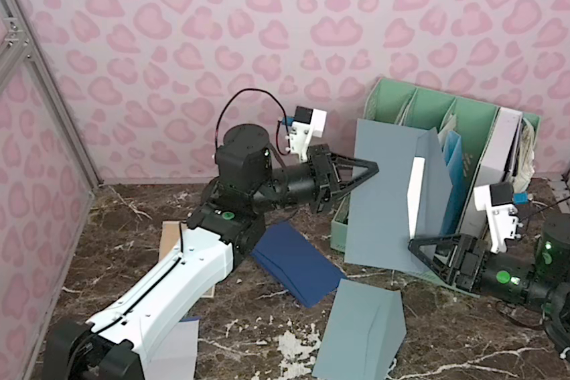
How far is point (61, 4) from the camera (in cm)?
93.6
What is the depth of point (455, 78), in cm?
106.8
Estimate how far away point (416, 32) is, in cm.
99.4
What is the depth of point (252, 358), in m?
0.940
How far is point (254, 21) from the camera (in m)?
0.978
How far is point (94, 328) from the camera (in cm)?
48.3
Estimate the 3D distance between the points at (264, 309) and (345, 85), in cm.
50.5
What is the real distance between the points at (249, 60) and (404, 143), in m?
0.451
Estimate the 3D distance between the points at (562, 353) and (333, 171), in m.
0.350
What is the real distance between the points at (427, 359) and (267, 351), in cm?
30.1
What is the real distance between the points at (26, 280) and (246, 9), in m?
0.692
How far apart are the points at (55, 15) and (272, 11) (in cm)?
41.0
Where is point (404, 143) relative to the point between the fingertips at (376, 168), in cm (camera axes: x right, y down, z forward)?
4.5, -3.9, 1.8
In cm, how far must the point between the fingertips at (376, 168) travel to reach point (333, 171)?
7.2
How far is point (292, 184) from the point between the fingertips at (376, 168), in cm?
13.1
